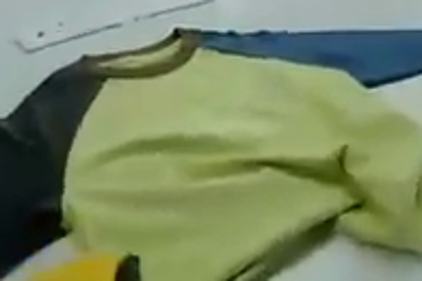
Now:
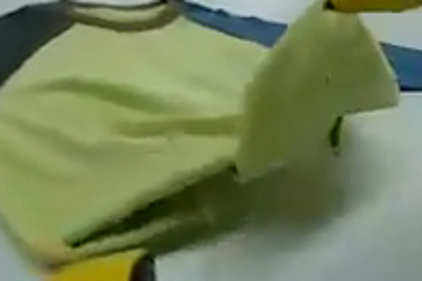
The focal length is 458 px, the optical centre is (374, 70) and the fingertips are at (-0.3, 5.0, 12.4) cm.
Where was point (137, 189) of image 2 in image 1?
[245, 229]
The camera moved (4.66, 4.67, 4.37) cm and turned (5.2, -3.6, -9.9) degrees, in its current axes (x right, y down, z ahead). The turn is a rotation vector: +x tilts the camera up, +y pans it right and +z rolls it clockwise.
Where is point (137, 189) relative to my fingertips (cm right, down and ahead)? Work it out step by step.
Same point in image 1: (245, 229)
Lens distortion: too large to triangulate
Estimated depth ≈ 23.1 cm
Right of the camera ≈ -13.6 cm
Down from the camera ≈ 6.8 cm
From the fingertips = (right, down, depth) − fingertips = (-13.6, 6.8, 23.1) − (-0.3, 5.0, 12.4) = (-13.3, 1.8, 10.7) cm
Between the fingers? no
